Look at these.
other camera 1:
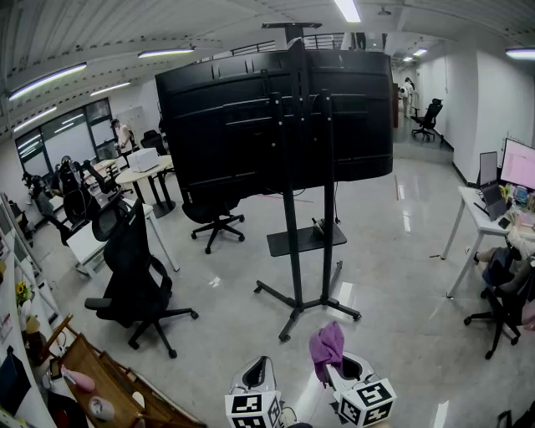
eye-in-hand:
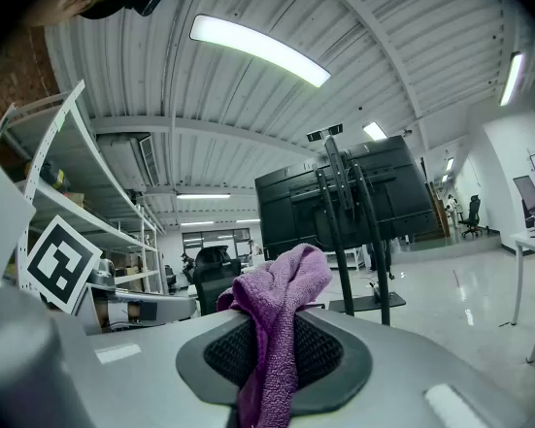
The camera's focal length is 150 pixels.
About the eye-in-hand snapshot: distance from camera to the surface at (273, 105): 174 cm
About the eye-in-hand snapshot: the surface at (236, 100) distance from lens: 159 cm
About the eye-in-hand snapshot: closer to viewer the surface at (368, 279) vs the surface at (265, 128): The surface at (265, 128)
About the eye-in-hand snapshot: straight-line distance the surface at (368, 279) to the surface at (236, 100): 386 cm
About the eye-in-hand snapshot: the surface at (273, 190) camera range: 112 cm
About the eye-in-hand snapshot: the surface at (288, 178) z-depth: 107 cm
